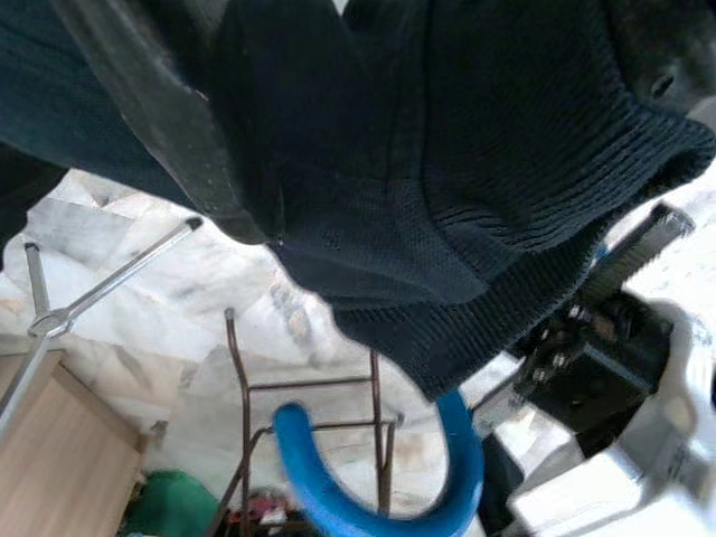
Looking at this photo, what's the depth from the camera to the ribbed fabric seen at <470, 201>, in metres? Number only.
0.09
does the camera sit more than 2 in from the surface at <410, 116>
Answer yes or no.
yes
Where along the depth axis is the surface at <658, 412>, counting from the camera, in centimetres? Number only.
13
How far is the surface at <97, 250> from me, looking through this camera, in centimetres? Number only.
106
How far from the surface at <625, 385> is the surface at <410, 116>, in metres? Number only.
0.12
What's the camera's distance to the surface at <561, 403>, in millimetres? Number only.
163
